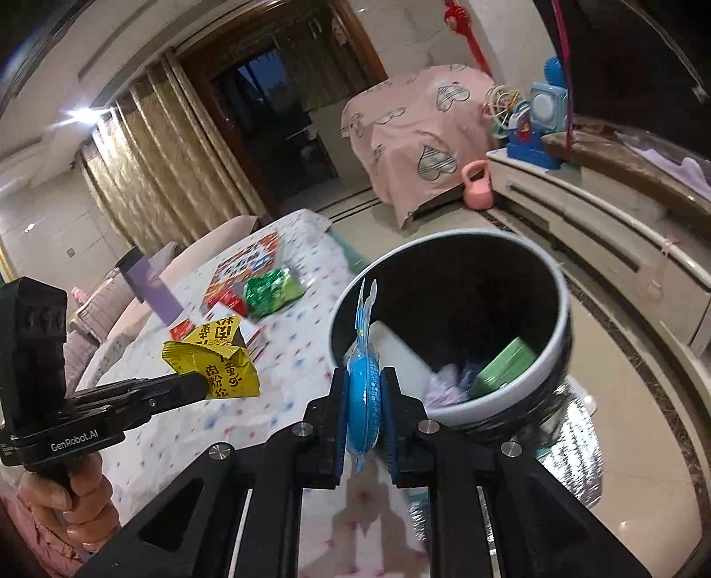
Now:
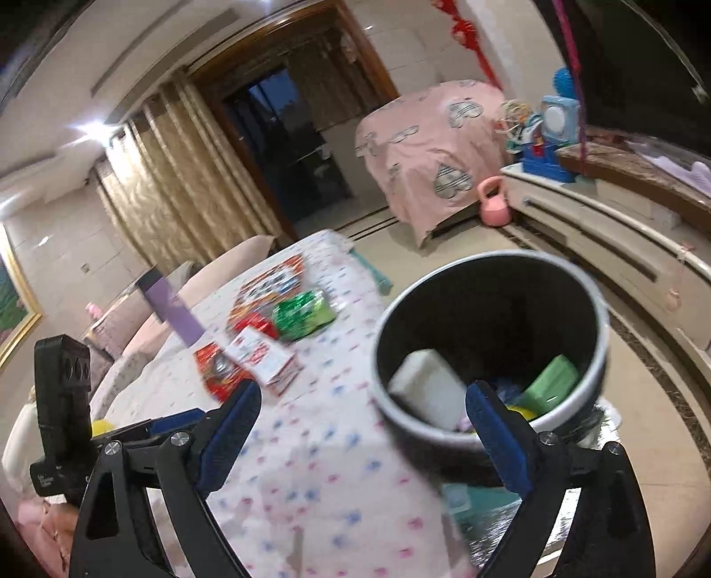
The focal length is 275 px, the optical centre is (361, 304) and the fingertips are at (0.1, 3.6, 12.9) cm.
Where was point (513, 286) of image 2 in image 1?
[476, 265]
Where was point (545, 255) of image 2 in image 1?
[521, 238]
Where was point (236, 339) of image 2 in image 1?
[206, 315]
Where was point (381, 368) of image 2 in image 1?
[337, 342]
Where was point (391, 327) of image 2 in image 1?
[352, 302]
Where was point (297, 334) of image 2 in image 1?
[266, 310]
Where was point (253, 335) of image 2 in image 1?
[222, 311]
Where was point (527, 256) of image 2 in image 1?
[491, 235]
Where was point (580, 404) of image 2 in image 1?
[530, 388]
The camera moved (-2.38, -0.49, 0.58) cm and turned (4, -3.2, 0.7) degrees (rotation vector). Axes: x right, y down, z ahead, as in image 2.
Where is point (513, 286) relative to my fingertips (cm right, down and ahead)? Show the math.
Same point in image 1: (476, 265)
Lens distortion: too large to triangulate
Depth by eye ~ 25.9 cm
Right of the camera ~ 16.1 cm
Down from the camera ~ -1.9 cm
Offset = (right, down, depth) - fingertips = (16.1, -1.9, 25.9) - (0.1, 3.6, 12.9) = (16.0, -5.5, 13.0) cm
Would the fingertips close on that exact spot? no
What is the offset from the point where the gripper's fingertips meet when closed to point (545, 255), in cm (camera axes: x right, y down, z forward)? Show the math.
Same point in image 1: (521, 238)
Lens distortion: too large to triangulate
Depth by eye ~ 21.4 cm
Right of the camera ~ 17.5 cm
Down from the camera ~ -4.7 cm
Offset = (right, down, depth) - fingertips = (17.5, -4.7, 21.4) - (0.1, 3.6, 12.9) = (17.4, -8.3, 8.5) cm
Would the fingertips close on that exact spot? no
